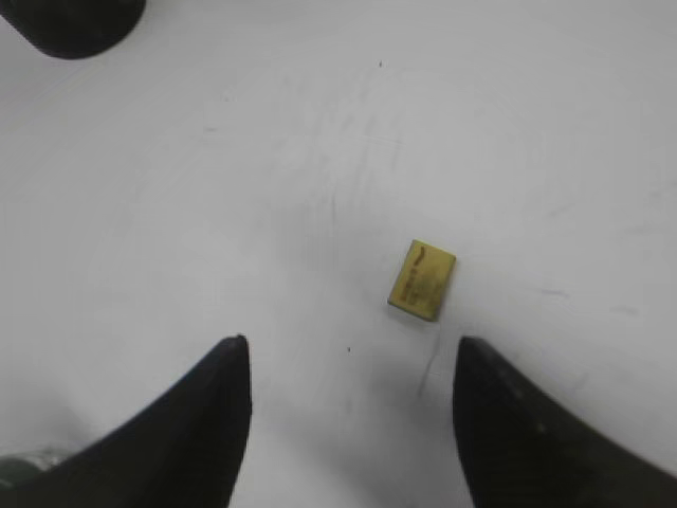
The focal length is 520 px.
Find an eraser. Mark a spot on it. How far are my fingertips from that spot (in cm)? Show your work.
Where the fingertips would meet: pixel (348, 371), depth ≈ 12.0 cm
Eraser: pixel (422, 279), depth ≈ 23.1 cm
Forward = object depth − fingertip depth = 23.1 − 12.0 = 11.1 cm
Right of the fingertips ≈ 3.5 cm
Down from the fingertips ≈ -1.1 cm
Straight-line distance = √(forward² + right² + down²) = √(11.1² + 3.5² + (-1.1)²) = 11.7 cm
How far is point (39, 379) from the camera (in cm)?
24.7
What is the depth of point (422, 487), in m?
0.218
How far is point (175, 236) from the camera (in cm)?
26.1
